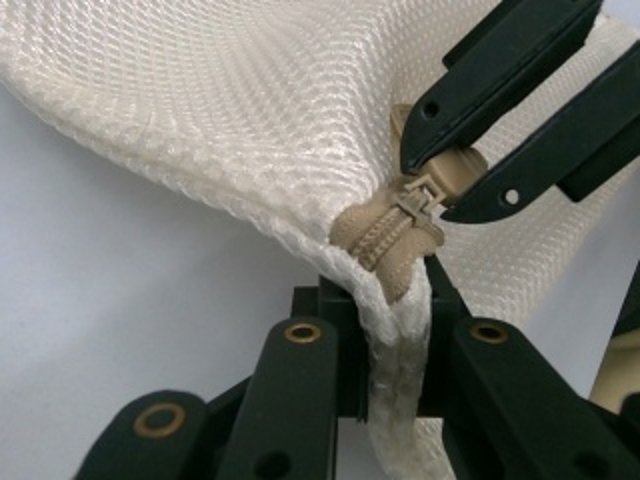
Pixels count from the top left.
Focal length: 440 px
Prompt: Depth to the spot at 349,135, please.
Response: 8.2 cm

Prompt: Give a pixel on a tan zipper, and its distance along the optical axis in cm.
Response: 381,235, 7.2 cm

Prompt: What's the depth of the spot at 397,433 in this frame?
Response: 8.1 cm

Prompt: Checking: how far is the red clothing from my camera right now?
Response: No red clothing in this image

